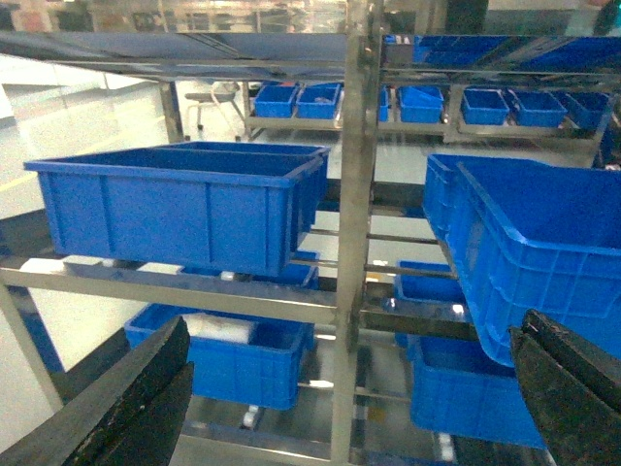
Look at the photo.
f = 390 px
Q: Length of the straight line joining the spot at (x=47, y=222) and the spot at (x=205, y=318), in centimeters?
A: 37.6
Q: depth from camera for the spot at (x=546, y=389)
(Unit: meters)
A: 0.088
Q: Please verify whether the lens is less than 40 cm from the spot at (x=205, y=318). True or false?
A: False
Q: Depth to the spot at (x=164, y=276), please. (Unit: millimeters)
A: 670
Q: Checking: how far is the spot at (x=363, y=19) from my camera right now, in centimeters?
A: 40.8
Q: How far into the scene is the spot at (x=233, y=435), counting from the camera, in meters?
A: 0.854
